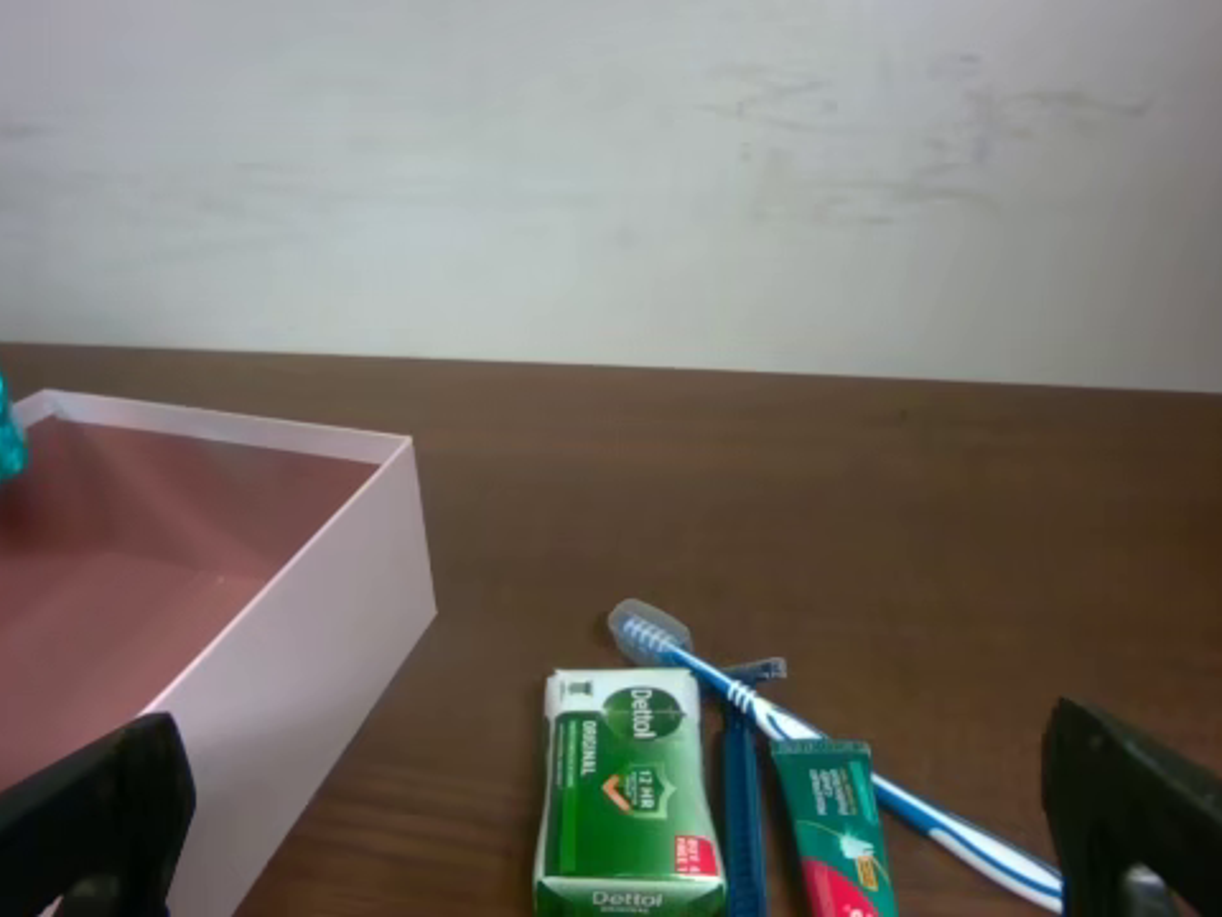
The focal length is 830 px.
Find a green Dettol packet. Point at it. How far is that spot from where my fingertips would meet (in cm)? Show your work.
Where the fingertips would meet: pixel (584, 759), depth ≈ 9.5 cm
Green Dettol packet: pixel (630, 862), depth ≈ 23.7 cm
Ahead = object depth - fingertip depth = 23.7 - 9.5 = 14.2 cm
Right of the fingertips ≈ 1.3 cm
Down from the fingertips ≈ 8.2 cm
Distance = √(ahead² + right² + down²) = √(14.2² + 1.3² + 8.2²) = 16.4 cm
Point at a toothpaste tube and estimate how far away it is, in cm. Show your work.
Pixel: (823, 765)
Edges: (796, 835), (879, 821)
Apparent span = √((879 - 796)² + (835 - 821)²) = 84 px
Real span ≈ 2.6 cm
Distance = focal length · real span / apparent span = 830 · 2.6 / 84 = 25.7 cm
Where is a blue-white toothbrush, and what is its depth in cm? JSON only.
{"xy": [653, 638], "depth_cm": 33.3}
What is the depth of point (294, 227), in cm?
61.8
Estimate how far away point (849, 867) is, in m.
0.24
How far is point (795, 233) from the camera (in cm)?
57.1
